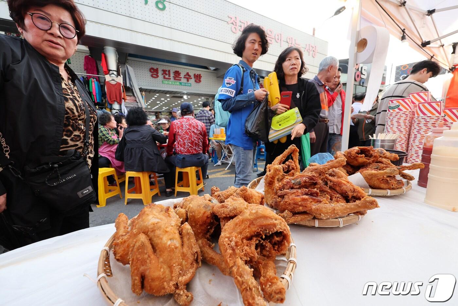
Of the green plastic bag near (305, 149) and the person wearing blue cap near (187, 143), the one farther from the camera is the person wearing blue cap.
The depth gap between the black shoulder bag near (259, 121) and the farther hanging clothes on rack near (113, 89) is 2.86 m.
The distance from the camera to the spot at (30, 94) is 1.05 m.
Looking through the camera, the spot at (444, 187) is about 1.04 m away.
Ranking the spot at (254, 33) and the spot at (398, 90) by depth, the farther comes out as the spot at (398, 90).
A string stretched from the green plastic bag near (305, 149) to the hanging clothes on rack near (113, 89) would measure 4.19 m.
